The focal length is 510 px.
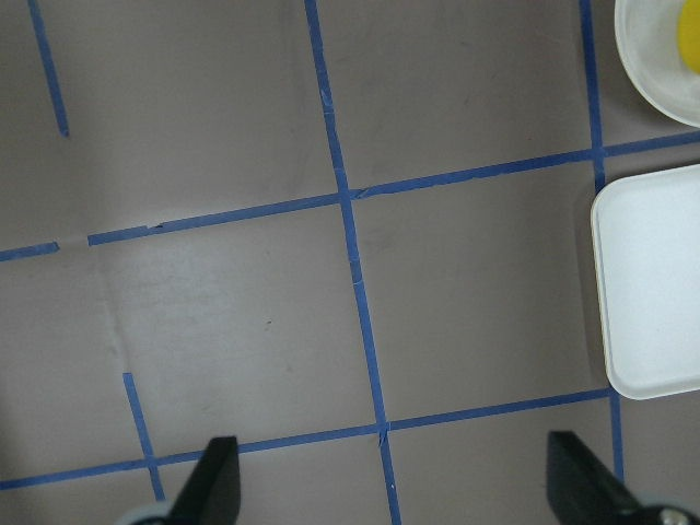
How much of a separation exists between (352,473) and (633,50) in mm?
487

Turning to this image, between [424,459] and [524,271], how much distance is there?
0.22 metres

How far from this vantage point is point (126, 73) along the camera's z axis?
0.46m

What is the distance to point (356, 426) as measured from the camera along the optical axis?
522mm

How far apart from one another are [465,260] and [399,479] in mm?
243

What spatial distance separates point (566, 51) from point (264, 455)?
1.606 feet

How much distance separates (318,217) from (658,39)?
34.1 cm

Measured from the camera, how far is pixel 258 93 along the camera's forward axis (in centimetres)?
45.9

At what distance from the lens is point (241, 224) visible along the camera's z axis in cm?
48.2

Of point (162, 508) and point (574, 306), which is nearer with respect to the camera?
point (574, 306)

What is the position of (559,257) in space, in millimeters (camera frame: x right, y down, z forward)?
(195, -1, 486)

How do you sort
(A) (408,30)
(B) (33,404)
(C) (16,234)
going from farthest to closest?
1. (B) (33,404)
2. (C) (16,234)
3. (A) (408,30)

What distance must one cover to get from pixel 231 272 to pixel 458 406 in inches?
10.47

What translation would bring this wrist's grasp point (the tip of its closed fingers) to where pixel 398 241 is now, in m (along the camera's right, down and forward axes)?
(0.029, -0.077, 0.325)

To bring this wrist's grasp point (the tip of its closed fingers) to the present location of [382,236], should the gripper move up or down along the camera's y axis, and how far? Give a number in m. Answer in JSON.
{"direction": "up", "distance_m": 0.081}

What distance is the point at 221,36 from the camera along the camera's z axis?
0.45 meters

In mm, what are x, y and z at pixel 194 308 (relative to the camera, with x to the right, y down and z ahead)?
(-160, 49, 499)

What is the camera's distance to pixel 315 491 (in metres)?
0.54

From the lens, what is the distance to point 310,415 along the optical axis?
52.0cm

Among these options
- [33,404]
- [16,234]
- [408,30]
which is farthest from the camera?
[33,404]

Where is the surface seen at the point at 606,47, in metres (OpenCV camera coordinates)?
(0.222, -0.188, 0.448)

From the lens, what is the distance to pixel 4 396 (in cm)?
51.9

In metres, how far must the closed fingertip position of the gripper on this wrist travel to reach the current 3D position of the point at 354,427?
0.38

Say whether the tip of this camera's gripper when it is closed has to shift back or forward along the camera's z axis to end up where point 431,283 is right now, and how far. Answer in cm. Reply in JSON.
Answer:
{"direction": "forward", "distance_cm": 33.3}

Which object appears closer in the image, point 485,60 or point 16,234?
point 485,60

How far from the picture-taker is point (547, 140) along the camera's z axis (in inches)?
18.30

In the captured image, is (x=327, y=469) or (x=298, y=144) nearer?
(x=298, y=144)
